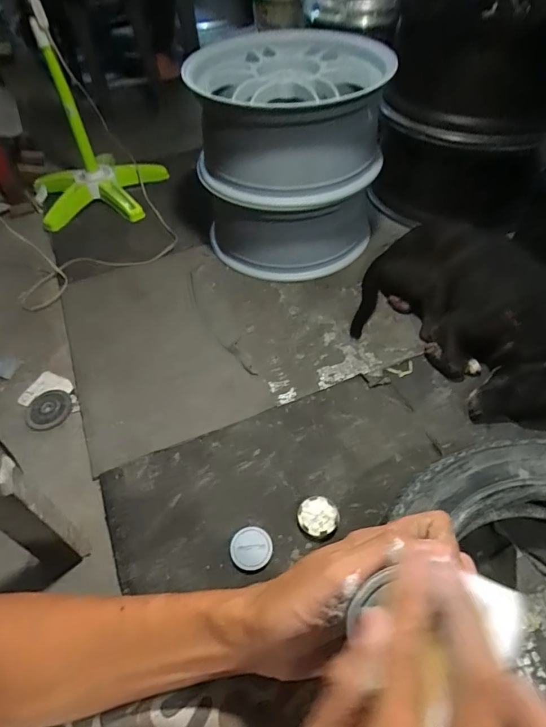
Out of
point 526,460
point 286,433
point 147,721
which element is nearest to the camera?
point 147,721

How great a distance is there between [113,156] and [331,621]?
193.8 centimetres

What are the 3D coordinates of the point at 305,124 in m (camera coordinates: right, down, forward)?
(0.065, -0.478, 0.873)

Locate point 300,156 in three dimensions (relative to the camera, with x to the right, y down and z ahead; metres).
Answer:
(0.061, -0.461, 0.975)

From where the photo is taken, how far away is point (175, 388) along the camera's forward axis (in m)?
0.957

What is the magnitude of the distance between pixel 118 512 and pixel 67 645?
1.717 ft

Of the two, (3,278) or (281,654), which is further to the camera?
(3,278)

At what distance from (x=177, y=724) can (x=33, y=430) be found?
2.625 ft

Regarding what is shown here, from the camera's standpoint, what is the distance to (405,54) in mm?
1133

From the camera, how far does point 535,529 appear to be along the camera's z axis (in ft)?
2.306

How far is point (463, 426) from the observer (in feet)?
2.788

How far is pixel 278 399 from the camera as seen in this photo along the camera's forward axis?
3.013ft

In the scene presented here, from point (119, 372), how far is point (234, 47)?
2.678 feet

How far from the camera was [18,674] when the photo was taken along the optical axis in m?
0.280

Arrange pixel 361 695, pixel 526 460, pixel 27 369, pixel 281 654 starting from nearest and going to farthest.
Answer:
pixel 361 695 → pixel 281 654 → pixel 526 460 → pixel 27 369

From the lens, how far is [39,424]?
0.930 m

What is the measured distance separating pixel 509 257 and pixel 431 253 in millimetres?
166

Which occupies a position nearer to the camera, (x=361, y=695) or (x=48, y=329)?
(x=361, y=695)

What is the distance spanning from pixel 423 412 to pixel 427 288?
28.0 centimetres

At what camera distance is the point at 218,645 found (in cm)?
25.6

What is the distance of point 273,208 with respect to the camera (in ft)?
3.416

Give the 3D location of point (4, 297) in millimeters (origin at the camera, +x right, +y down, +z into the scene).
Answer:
(-784, -192, 1277)

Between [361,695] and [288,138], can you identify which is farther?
[288,138]
